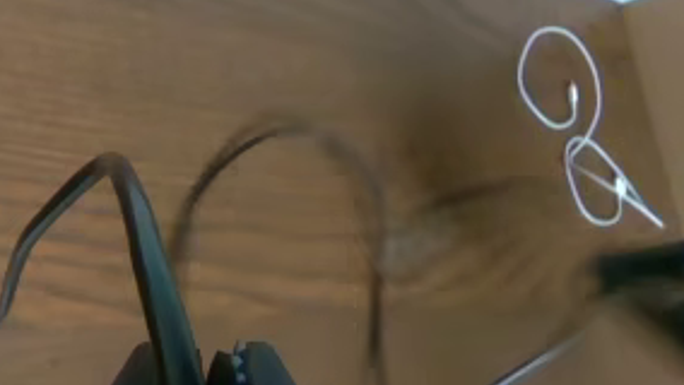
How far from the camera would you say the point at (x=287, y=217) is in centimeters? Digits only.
52.1
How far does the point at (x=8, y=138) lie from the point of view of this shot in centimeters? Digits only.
38.3
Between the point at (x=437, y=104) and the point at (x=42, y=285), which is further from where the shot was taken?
point at (x=437, y=104)
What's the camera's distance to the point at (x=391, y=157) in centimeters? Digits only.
61.8
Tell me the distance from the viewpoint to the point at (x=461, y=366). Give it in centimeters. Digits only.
61.9
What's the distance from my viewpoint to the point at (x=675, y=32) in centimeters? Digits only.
99.5
